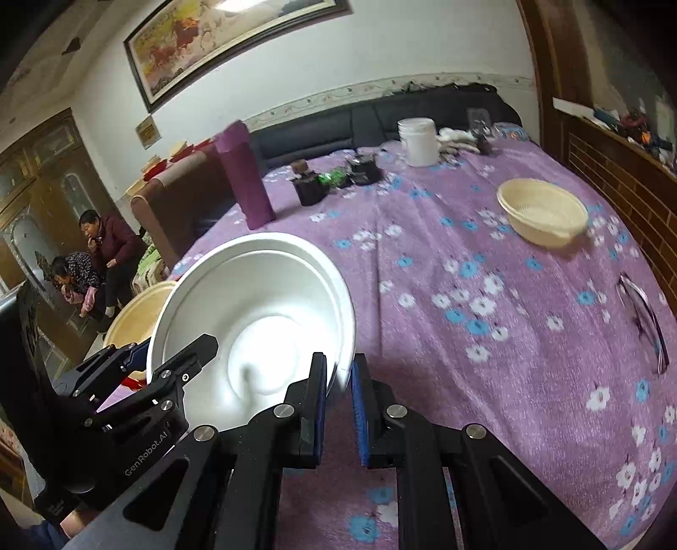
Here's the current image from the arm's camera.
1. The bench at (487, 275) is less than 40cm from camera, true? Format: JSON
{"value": true}
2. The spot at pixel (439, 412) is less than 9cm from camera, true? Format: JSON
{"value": false}
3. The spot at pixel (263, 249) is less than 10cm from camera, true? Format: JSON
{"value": false}
